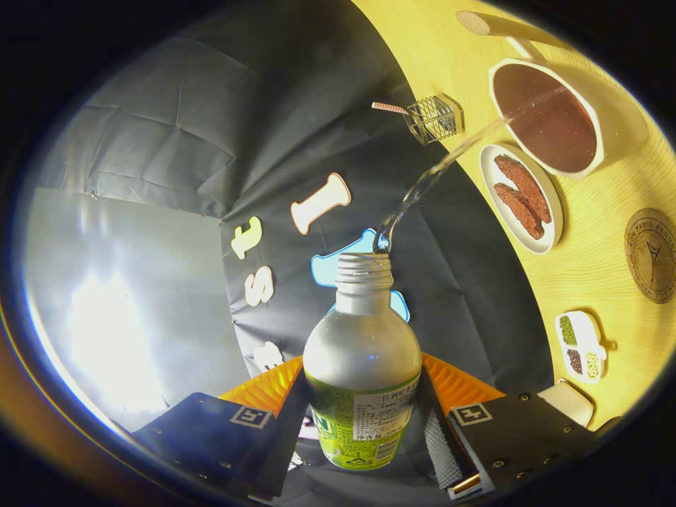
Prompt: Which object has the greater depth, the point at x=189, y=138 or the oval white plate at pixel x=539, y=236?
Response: the point at x=189, y=138

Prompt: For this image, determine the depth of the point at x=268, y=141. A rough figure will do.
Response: 883 mm

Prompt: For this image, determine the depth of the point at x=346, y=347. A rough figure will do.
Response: 95 mm

